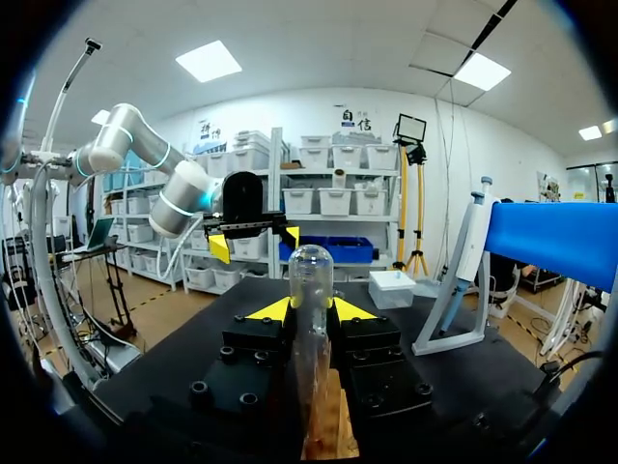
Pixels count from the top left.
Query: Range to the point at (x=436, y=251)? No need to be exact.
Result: 219 centimeters
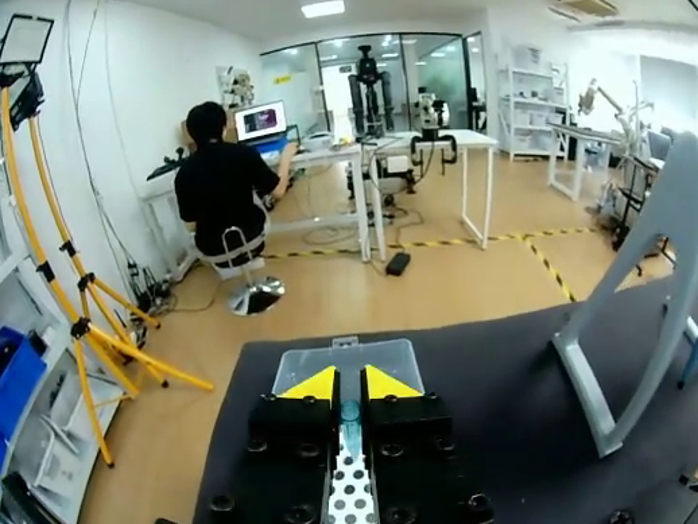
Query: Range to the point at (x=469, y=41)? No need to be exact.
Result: 384 centimeters
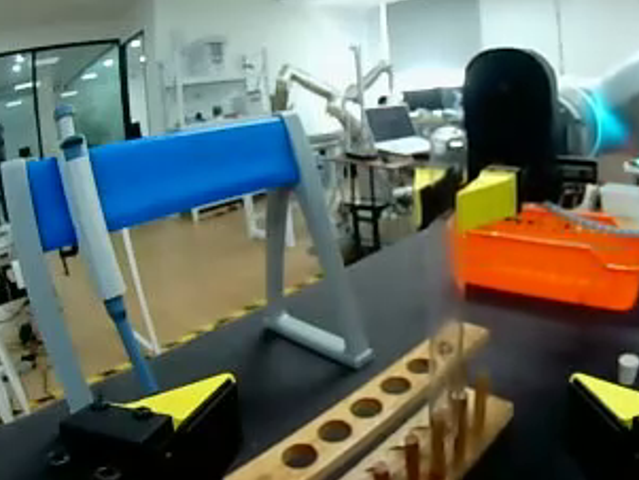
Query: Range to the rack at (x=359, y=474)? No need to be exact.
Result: 31 centimeters
